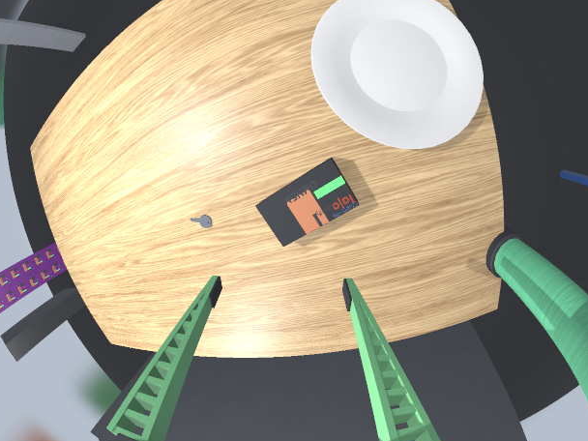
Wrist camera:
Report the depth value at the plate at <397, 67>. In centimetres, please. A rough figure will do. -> 28 cm
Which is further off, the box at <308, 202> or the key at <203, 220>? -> The key
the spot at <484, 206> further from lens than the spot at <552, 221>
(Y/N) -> N
